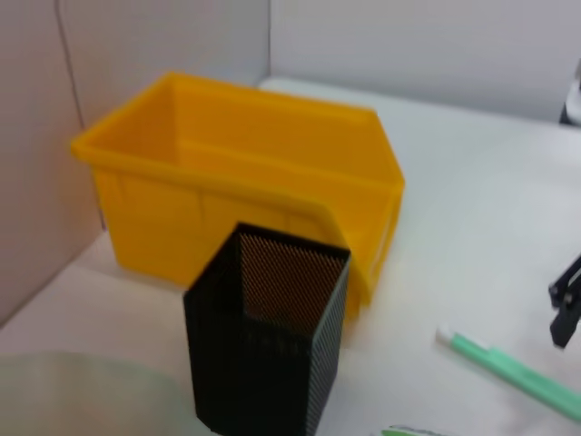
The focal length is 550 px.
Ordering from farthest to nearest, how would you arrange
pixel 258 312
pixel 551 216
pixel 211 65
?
pixel 211 65, pixel 551 216, pixel 258 312

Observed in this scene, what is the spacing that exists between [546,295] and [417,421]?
0.560 ft

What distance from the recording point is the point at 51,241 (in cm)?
43.4

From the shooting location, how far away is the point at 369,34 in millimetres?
731

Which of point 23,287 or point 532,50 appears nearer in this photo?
point 23,287

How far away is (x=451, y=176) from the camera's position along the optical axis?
23.07 inches

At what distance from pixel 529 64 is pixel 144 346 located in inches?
23.05

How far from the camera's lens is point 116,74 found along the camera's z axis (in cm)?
46.2

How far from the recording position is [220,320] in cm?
27.6

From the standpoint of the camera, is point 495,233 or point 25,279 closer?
point 25,279

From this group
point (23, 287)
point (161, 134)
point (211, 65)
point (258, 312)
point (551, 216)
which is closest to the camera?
point (258, 312)

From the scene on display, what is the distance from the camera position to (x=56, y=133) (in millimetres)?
411

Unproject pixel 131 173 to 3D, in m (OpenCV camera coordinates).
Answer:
(-0.104, -0.032, 0.377)

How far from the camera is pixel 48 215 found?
42.4cm

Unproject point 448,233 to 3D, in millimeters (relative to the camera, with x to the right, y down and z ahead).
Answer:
(150, 12, 509)

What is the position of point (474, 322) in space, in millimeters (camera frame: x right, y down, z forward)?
(144, 78, 422)

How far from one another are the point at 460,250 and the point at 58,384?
340 mm

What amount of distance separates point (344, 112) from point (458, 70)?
363 mm

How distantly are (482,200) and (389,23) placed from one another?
292 mm

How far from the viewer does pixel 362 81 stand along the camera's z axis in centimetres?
77.0

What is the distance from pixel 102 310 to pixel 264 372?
0.184 meters

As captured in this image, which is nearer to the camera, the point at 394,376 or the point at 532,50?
the point at 394,376

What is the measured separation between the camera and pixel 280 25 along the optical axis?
755 mm
